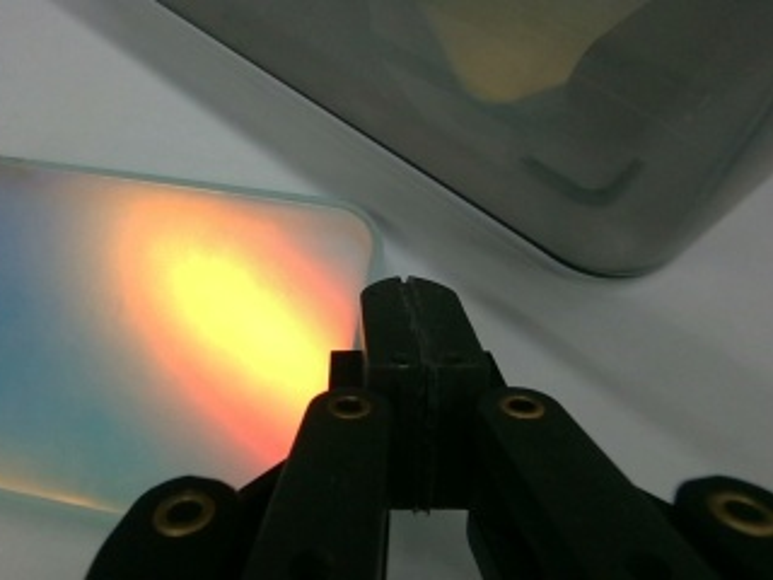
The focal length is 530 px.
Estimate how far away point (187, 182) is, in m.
0.13
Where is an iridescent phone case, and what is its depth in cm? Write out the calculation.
Position in the image: (102, 317)
Endpoints: (72, 503), (115, 177)
Apparent size = √((115 − 72)² + (503 − 177)²) = 329 px
Real size ≈ 7.8 cm
Distance = focal length × real size / apparent size = 530 × 7.8 / 329 = 12.6 cm
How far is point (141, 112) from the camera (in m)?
0.14
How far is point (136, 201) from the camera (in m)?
0.13
